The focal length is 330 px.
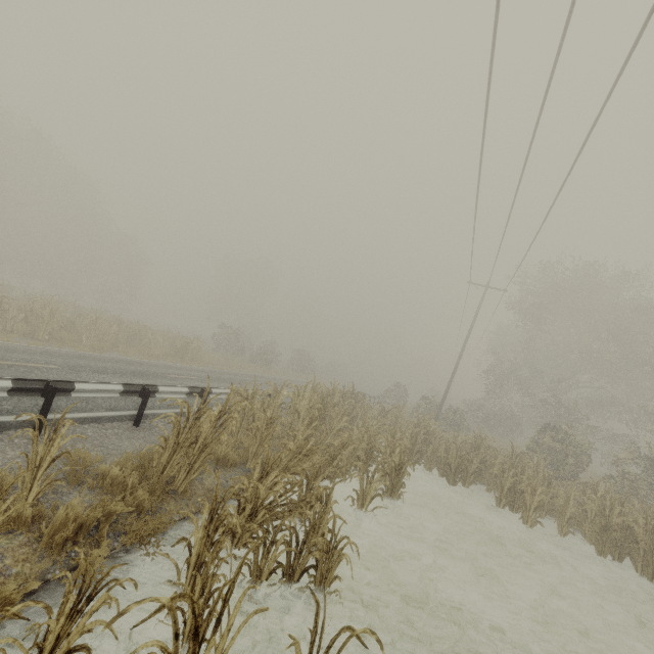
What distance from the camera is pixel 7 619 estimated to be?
2.88m

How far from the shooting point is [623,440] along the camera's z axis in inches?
933

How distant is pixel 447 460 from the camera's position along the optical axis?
12.4 m

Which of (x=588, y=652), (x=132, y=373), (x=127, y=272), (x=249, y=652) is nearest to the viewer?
(x=249, y=652)

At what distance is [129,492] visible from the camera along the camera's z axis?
434 centimetres

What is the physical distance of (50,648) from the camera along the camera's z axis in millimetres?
2623

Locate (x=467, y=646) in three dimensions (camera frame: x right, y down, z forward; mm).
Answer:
(2132, 4845, 4961)

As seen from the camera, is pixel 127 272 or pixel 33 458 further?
pixel 127 272

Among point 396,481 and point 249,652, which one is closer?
point 249,652

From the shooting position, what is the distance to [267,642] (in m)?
4.02

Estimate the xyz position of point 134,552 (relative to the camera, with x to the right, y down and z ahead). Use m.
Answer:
(-2.43, 2.84, 4.12)

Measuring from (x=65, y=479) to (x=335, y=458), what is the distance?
5.28m

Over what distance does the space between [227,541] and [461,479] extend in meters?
11.0

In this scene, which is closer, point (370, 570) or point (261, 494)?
point (261, 494)

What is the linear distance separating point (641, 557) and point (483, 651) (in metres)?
6.94

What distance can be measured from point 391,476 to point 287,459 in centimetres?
345

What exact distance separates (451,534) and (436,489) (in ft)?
9.91

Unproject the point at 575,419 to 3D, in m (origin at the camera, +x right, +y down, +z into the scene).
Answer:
(17.68, 6.57, 23.23)

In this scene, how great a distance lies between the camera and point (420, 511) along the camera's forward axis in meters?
9.66

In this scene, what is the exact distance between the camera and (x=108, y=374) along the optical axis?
416 inches

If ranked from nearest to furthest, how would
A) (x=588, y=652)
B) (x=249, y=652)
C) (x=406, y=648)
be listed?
(x=249, y=652)
(x=406, y=648)
(x=588, y=652)

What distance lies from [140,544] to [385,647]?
358cm
